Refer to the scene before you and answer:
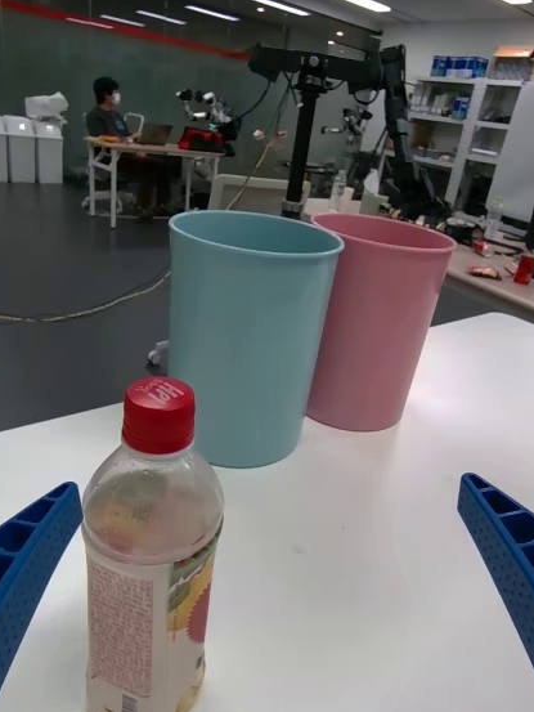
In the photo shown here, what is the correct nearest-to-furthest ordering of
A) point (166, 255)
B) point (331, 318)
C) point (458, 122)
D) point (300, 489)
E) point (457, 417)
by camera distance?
point (300, 489), point (331, 318), point (457, 417), point (166, 255), point (458, 122)

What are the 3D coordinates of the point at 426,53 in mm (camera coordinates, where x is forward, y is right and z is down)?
(6790, 2187, -4148)

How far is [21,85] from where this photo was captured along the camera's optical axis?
568.0 centimetres

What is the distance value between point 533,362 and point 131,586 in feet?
2.665

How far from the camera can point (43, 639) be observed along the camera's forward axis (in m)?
0.326

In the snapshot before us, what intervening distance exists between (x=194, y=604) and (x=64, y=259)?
12.623 ft

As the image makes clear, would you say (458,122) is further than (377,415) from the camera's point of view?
Yes

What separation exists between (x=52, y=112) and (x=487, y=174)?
5620 mm

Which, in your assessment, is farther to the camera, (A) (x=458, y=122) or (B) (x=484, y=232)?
(A) (x=458, y=122)

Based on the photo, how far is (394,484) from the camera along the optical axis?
1.679 feet

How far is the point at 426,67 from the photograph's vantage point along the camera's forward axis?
6846 mm

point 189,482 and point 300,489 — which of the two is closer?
point 189,482

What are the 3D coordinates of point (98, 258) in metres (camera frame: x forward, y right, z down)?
(3.840, -1.281, -0.744)

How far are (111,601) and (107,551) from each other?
1.37 inches

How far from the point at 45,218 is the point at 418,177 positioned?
464.0 cm

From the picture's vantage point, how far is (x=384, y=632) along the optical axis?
35.9 centimetres

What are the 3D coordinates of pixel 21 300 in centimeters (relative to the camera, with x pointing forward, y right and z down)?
(293.5, -142.6, -32.2)

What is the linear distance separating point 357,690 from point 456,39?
26.313ft

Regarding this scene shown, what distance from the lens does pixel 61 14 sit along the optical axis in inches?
221.74

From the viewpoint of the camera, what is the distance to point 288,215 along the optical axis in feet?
3.463

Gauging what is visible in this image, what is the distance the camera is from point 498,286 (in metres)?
1.657

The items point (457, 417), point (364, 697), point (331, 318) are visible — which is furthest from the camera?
point (457, 417)

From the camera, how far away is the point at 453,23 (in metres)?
6.528
